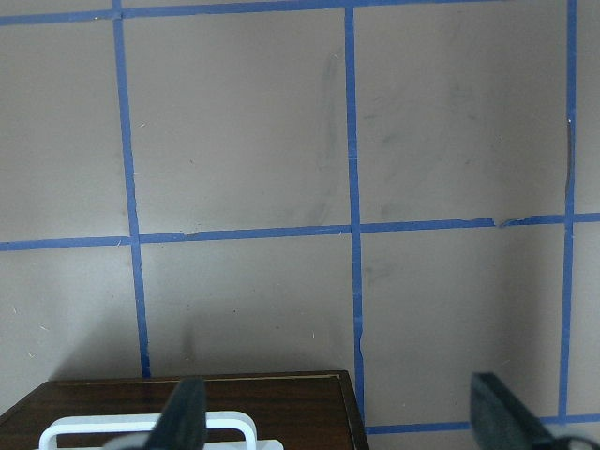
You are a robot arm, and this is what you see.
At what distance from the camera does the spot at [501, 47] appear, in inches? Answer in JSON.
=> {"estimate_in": 18.3}
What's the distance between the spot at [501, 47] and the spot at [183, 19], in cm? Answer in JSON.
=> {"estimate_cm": 34.1}
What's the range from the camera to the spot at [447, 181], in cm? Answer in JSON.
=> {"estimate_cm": 48.1}
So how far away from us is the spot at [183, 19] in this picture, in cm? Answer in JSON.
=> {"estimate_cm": 45.8}
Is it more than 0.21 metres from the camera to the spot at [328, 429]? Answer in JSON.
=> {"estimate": true}
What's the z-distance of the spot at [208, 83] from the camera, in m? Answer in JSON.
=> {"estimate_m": 0.466}
